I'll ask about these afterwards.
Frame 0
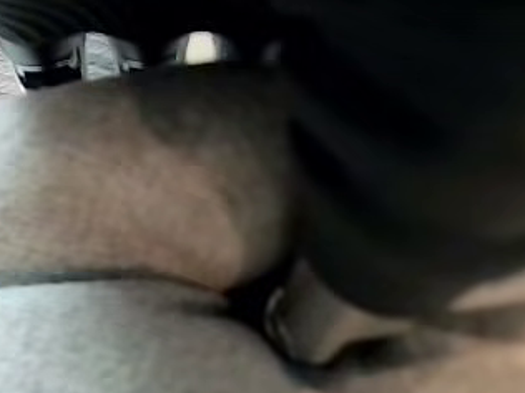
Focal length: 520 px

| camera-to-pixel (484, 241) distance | 0.067 m |
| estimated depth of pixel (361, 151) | 0.064 m |
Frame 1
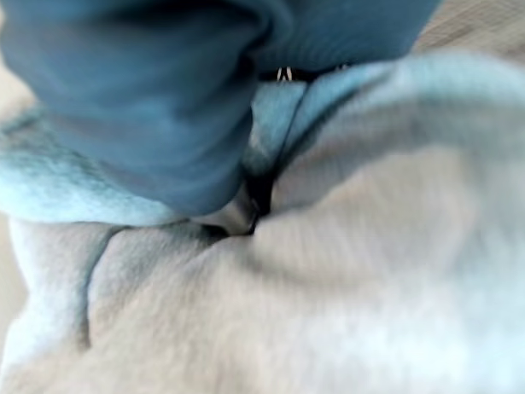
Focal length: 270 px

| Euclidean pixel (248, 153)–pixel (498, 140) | 0.064 m |
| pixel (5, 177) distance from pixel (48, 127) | 0.015 m |
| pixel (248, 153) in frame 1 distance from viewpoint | 0.084 m |
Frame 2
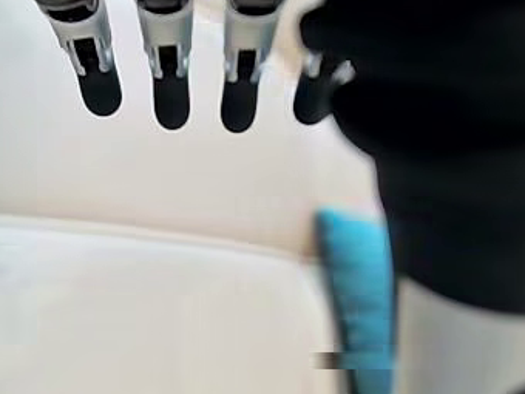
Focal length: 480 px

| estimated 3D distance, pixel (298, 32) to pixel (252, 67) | 0.095 m |
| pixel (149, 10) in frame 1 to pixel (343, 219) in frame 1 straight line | 0.059 m |
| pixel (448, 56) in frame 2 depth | 0.053 m |
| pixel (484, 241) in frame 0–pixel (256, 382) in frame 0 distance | 0.038 m |
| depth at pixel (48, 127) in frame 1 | 0.061 m |
